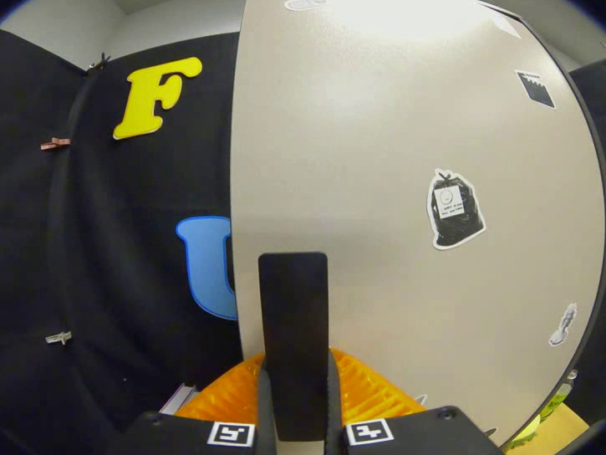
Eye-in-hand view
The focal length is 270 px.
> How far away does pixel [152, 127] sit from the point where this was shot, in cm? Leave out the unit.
60.9
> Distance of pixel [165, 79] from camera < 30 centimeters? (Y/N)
N.
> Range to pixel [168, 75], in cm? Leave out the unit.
60.4
